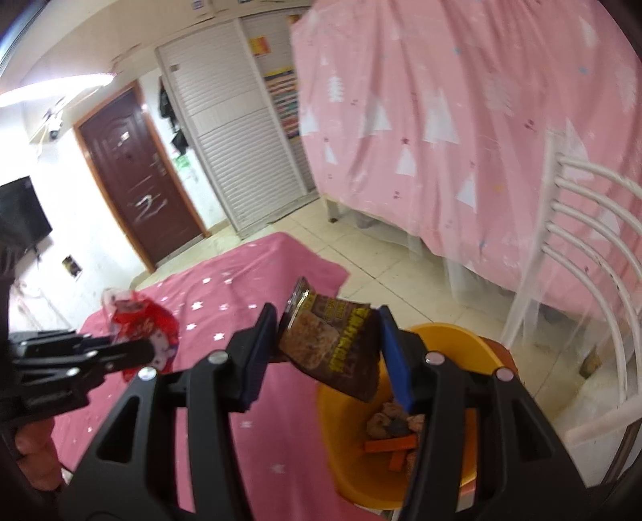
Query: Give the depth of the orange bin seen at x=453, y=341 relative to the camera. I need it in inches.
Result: About 11.0 inches
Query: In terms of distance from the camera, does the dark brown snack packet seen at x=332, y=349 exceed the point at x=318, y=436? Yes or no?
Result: No
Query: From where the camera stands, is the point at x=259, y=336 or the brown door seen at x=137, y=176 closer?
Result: The point at x=259, y=336
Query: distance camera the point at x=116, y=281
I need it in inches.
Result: About 77.2 inches
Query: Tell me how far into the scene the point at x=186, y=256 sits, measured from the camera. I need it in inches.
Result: About 94.1 inches
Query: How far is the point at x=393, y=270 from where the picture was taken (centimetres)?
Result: About 130.4 centimetres
